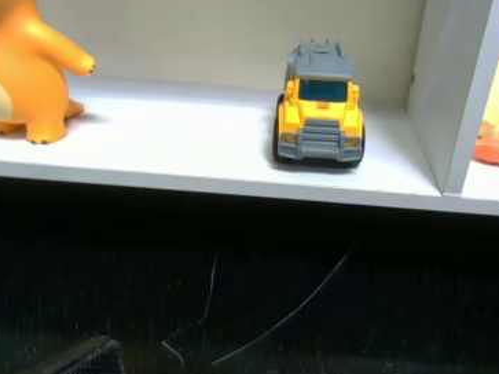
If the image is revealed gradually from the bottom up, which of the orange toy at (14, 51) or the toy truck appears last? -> The orange toy.
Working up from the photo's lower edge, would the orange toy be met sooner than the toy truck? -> No.
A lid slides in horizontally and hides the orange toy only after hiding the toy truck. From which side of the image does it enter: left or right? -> Right.
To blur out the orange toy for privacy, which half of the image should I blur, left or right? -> Left.
